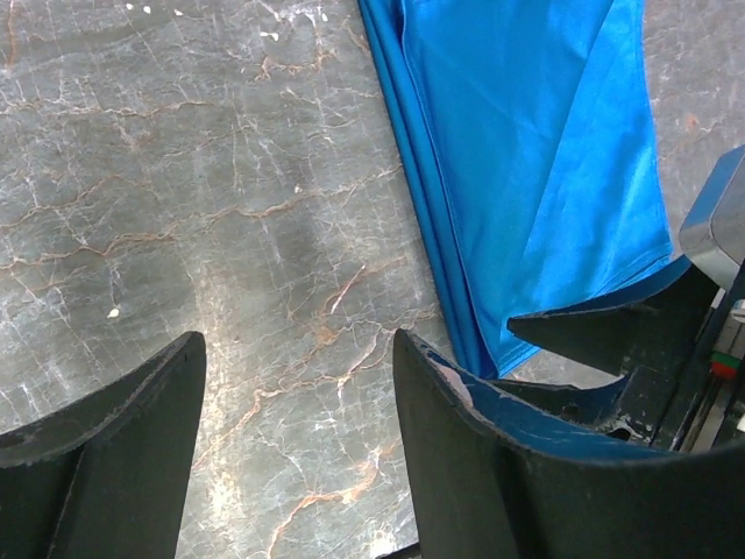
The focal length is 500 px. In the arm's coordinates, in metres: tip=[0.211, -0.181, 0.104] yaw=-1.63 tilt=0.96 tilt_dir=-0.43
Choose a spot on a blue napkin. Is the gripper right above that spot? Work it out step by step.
Blue napkin: pixel (512, 75)
Going straight down, the gripper lands at: (203, 320)
Error right in the picture ≈ 0.197 m
Error up in the picture ≈ 0.146 m
Picture right, in the arm's axes = (cos(yaw), sin(yaw)) = (cos(-1.63), sin(-1.63)) = (-0.059, -0.998)
Picture up, in the arm's axes = (-sin(yaw), cos(yaw)) = (0.998, -0.059)
Move = error right · picture right + error up · picture up = 0.197 · (-0.059, -0.998) + 0.146 · (0.998, -0.059) = (0.134, -0.205) m
Target = tip + move = (0.211, -0.181) + (0.134, -0.205) = (0.345, -0.386) m
Length of the move = √(0.134² + (-0.205)²) = 0.245 m
Lined up (within 0.02 m)? 0.245 ≥ 0.02, so no
